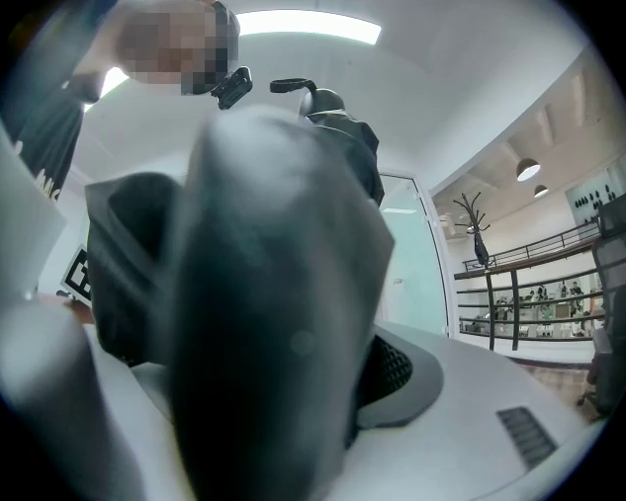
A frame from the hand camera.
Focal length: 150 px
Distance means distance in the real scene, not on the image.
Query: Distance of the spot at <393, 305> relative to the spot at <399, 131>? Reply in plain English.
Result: Straight line: 234 cm.
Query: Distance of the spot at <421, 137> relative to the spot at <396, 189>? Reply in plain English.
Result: Straight line: 91 cm.
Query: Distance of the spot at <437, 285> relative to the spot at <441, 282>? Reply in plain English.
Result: Straight line: 8 cm.
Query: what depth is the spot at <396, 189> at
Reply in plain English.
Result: It's roughly 149 cm from the lens.
